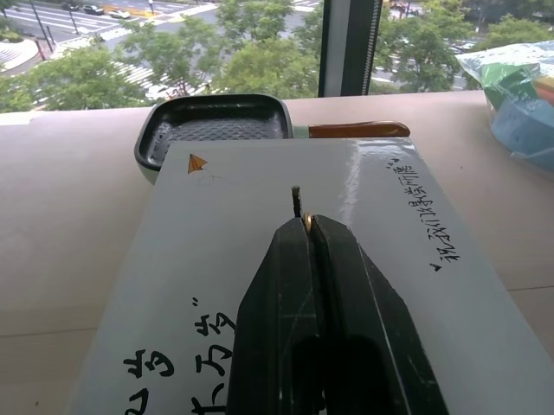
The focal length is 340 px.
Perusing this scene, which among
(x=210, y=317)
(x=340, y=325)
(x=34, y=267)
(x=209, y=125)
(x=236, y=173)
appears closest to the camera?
(x=340, y=325)

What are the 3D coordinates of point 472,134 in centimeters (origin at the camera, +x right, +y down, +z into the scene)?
(26.6, -10.0, 46.3)

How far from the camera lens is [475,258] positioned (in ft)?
0.37

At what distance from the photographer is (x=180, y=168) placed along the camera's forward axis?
147mm

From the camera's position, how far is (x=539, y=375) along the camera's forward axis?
0.09 m

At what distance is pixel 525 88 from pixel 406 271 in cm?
43.8

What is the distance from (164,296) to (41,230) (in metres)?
0.31

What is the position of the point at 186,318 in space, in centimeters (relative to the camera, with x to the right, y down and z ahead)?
(-2.6, 3.2, 9.7)

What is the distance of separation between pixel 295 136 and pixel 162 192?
0.25 m

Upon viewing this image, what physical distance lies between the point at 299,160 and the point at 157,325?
0.294ft

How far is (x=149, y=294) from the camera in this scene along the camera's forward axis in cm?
10.3

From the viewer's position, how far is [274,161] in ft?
0.49

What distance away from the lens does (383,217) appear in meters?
0.13

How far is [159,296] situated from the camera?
102 mm

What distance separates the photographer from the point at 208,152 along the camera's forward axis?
15.5 centimetres

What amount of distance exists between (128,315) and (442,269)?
9.8cm

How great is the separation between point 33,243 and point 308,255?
13.67 inches

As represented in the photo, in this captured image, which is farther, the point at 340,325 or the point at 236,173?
the point at 236,173

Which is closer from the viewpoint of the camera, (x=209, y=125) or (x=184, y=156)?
(x=184, y=156)

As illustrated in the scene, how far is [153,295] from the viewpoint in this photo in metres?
0.10

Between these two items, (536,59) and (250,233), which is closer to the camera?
(250,233)

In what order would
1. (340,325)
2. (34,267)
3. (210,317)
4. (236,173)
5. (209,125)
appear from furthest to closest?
(209,125)
(34,267)
(236,173)
(210,317)
(340,325)

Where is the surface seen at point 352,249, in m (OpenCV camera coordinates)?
(0.017, 0.009, 0.077)
